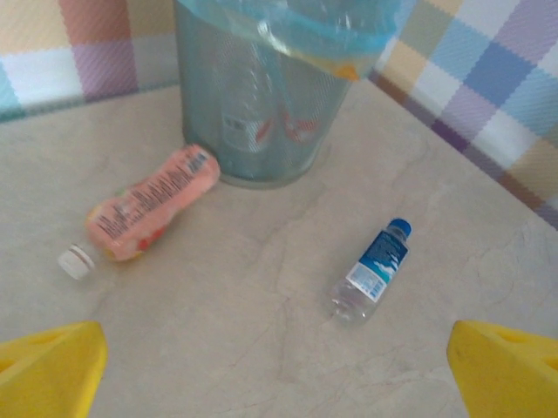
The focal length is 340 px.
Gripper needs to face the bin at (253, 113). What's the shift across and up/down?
left 0.024 metres, then up 0.000 metres
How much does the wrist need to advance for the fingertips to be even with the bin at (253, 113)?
0.330 metres
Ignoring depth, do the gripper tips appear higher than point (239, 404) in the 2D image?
yes
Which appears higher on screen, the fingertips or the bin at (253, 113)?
the bin at (253, 113)
